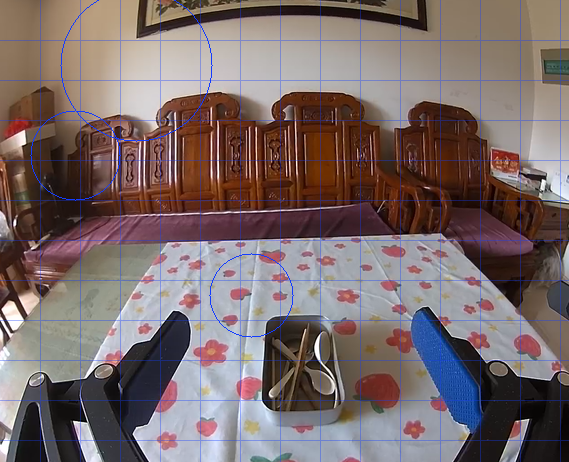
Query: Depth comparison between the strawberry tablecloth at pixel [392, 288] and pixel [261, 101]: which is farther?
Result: pixel [261, 101]
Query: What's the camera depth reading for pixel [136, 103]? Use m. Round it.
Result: around 1.4 metres
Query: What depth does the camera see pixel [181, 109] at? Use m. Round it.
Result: around 1.4 metres
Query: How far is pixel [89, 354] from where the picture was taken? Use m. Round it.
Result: around 0.4 metres
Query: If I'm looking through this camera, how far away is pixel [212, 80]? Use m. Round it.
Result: around 1.4 metres
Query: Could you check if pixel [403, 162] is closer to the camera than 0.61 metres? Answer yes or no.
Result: no
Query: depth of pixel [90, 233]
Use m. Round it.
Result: around 1.3 metres
